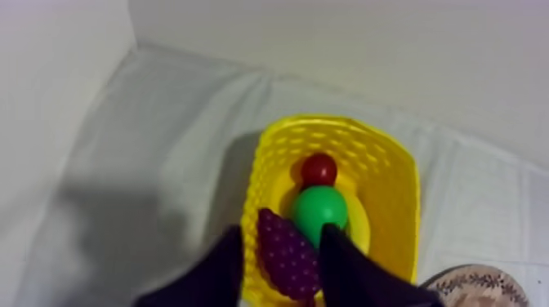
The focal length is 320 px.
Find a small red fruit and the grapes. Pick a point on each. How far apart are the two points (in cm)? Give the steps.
Small red fruit: at (319, 169), depth ≈ 42.3 cm
Grapes: at (287, 255), depth ≈ 31.9 cm
Offset across the image ≈ 9.9 cm
Depth offset = 42.3 − 31.9 = 10.4 cm
Straight-line distance = √(offset across the image² + depth offset²) = √(9.9² + 10.4²) = 14.4 cm
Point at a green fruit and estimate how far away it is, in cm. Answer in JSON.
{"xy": [321, 211], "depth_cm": 38.0}
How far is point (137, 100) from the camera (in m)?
0.501
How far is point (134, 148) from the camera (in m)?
0.462
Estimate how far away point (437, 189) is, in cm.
49.1
